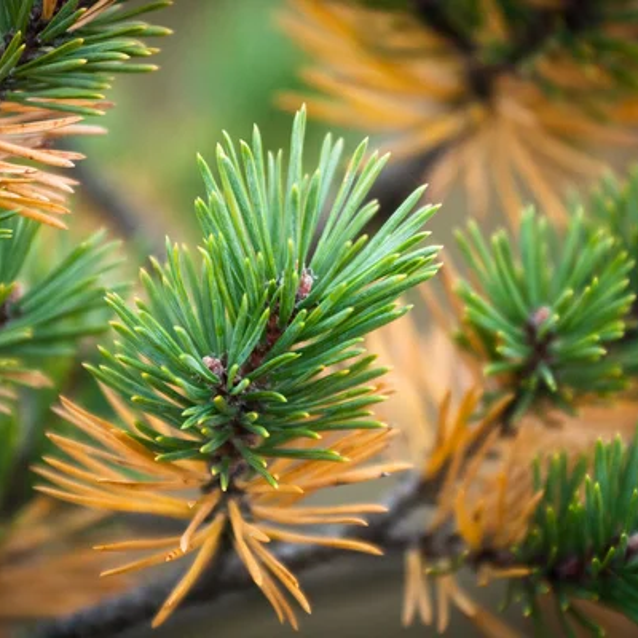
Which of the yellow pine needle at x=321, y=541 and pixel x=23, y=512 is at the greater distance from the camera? pixel x=23, y=512
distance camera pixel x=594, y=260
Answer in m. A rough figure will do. about 0.45 m
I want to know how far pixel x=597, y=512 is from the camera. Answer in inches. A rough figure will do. about 17 in
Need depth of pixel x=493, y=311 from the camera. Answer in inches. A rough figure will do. about 18 in
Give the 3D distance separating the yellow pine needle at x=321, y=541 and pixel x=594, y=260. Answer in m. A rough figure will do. about 0.13 m
